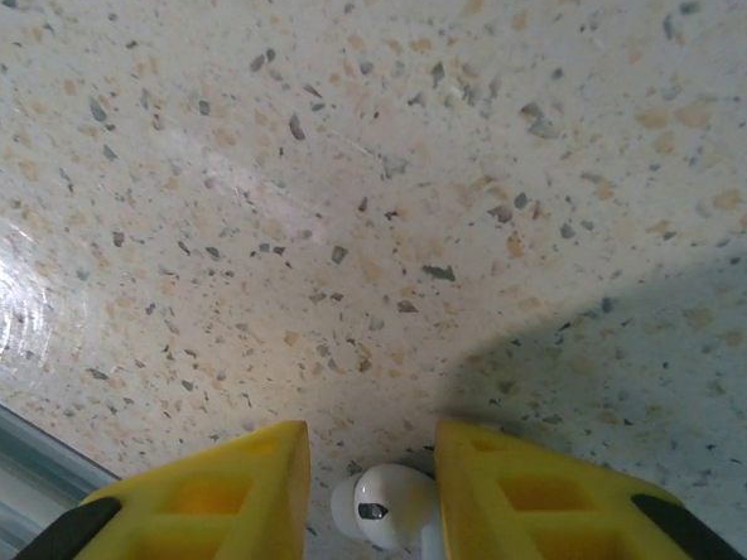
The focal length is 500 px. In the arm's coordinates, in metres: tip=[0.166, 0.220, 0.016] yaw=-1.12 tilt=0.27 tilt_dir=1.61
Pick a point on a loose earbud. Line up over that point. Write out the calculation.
Loose earbud: pixel (385, 510)
Going straight down, the gripper lands at: (379, 422)
Offset right in the image ≈ 0.003 m
Offset up in the image ≈ -0.014 m
Image right, in the arm's axes = (cos(yaw), sin(yaw)) = (cos(-1.12), sin(-1.12)) = (0.436, -0.900)
Image up, in the arm's axes = (-sin(yaw), cos(yaw)) = (0.900, 0.436)
Move = offset right * image right + offset up * image up = 0.003 * (0.436, -0.900) + (-0.014) * (0.900, 0.436) = (-0.011, -0.009) m
New position = tip + move = (0.166, 0.220) + (-0.011, -0.009) = (0.155, 0.211) m
Length of the move = sqrt((-0.011)^2 + (-0.009)^2) = 0.014 m
Lined up to begin with (within 0.02 m)? 0.014 < 0.02, so yes
